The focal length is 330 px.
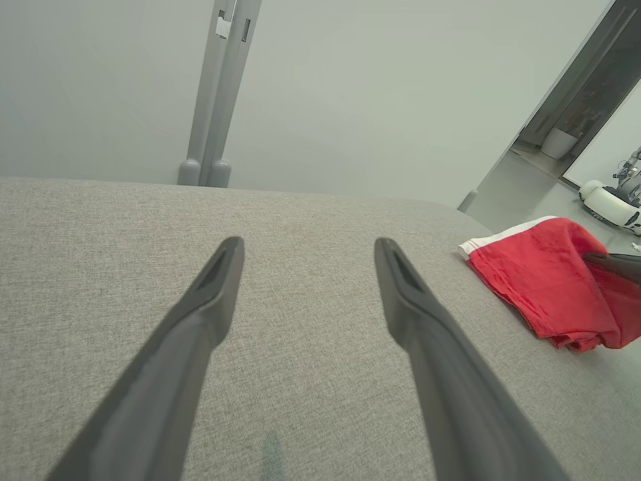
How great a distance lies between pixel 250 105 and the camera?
0.577m

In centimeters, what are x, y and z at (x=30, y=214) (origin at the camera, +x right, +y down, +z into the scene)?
(-19.5, -1.7, 20.1)

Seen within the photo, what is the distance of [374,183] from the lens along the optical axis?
881 mm

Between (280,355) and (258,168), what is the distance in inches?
21.23

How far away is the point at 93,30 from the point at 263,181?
1.270ft

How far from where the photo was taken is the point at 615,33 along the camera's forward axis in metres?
3.330

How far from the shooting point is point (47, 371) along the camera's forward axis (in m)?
0.136

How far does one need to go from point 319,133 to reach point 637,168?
3339 mm

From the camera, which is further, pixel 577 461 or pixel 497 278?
pixel 497 278

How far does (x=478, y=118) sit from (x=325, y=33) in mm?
550

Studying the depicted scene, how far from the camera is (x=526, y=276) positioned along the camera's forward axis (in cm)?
37.1

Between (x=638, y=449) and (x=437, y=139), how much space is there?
76.0 cm

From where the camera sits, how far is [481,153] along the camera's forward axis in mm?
1022

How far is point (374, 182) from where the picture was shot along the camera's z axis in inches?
34.54

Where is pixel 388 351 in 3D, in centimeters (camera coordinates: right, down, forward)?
(4.7, 7.8, 23.4)

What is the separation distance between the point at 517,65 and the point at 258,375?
100.4 cm

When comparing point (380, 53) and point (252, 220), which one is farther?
point (380, 53)

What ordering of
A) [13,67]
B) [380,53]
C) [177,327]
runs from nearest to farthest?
[177,327] → [13,67] → [380,53]

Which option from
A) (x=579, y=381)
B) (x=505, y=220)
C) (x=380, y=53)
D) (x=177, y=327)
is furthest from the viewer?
(x=505, y=220)

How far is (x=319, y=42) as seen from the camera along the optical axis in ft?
1.852

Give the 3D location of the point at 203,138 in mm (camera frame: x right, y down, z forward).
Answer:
(-211, -184, 570)

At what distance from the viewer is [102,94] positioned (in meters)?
0.444
